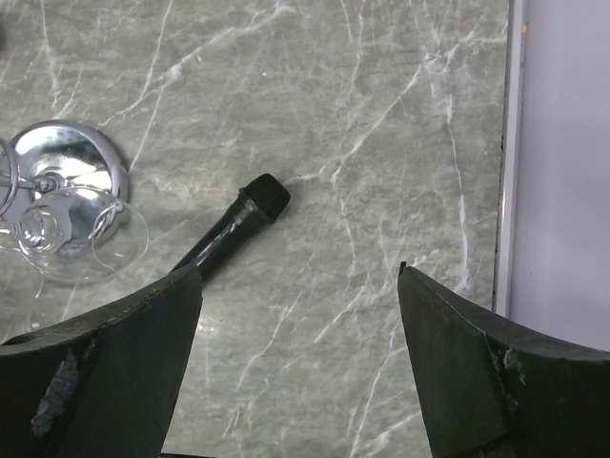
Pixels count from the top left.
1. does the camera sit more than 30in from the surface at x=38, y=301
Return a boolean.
False
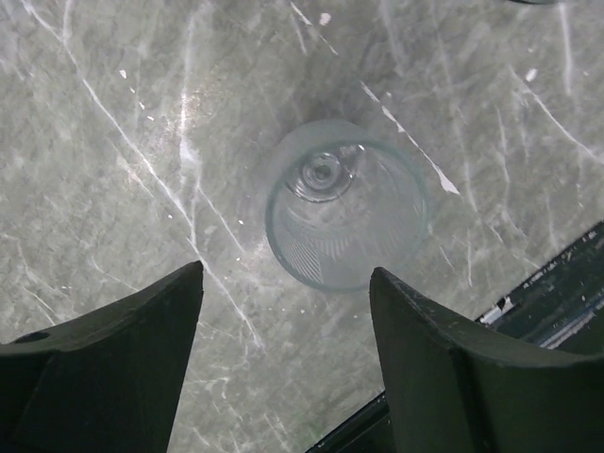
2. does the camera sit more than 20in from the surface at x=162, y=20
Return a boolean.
False
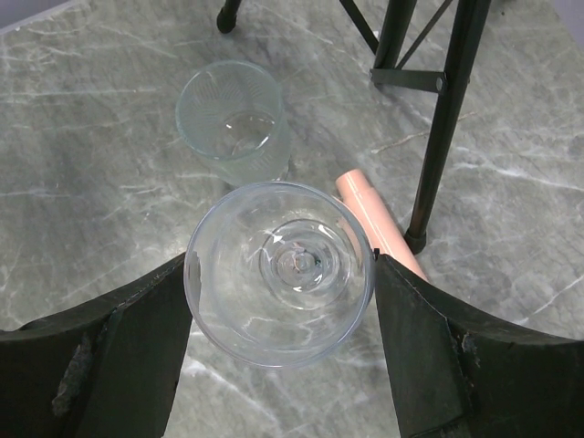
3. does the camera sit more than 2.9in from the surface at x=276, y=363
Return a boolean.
True
